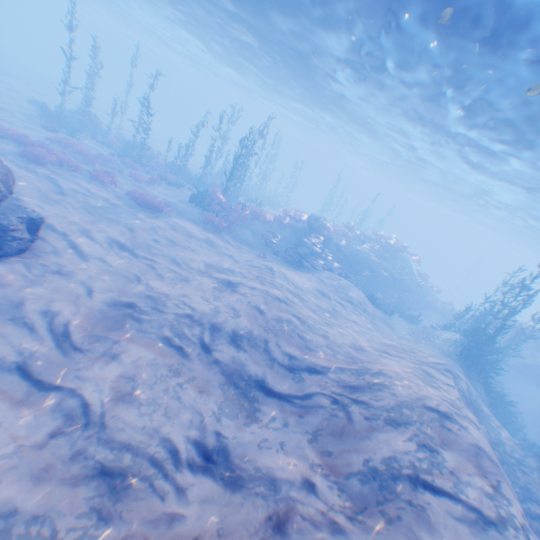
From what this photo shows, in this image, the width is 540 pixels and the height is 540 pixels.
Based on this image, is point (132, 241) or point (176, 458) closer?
point (176, 458)

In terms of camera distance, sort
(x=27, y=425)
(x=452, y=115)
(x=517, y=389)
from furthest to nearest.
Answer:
1. (x=517, y=389)
2. (x=452, y=115)
3. (x=27, y=425)

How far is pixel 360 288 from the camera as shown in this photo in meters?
22.4

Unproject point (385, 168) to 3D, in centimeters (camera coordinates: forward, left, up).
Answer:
(4794, -2045, 1805)

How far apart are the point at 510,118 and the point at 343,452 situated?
55.5ft

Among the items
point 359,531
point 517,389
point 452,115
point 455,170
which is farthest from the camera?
point 455,170

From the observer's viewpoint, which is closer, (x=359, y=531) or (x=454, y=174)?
(x=359, y=531)

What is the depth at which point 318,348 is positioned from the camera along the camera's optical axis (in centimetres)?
941

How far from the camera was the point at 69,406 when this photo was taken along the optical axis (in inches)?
206

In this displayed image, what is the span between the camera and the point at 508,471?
26.5 ft

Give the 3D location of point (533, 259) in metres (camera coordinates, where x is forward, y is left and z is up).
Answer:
(60.94, -59.51, 2.38)

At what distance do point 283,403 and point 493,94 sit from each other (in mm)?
15730

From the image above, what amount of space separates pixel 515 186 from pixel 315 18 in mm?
20370

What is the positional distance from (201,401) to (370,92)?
71.9 feet

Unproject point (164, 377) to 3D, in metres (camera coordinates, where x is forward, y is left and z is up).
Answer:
(6.51, 2.53, -2.59)

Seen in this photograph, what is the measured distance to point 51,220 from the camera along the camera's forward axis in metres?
10.8

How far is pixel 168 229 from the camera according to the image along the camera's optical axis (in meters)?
14.6

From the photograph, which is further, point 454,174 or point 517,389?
point 454,174

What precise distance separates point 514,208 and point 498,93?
2311 cm

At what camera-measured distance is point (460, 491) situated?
15.0 ft

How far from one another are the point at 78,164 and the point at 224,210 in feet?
30.6

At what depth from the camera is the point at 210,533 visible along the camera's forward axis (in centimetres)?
406

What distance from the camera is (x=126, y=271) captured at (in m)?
10.0
